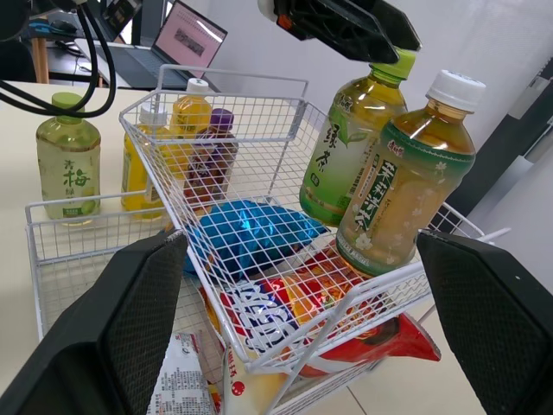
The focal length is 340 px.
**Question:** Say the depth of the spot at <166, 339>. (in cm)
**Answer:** 8.3cm

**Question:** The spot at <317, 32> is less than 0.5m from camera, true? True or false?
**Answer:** true

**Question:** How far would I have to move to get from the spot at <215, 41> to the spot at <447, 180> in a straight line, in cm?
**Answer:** 110.8cm

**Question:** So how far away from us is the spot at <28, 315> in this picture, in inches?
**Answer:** 12.0in

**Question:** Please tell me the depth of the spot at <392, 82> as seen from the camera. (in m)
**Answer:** 0.242m

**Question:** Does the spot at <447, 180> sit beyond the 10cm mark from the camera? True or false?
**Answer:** true

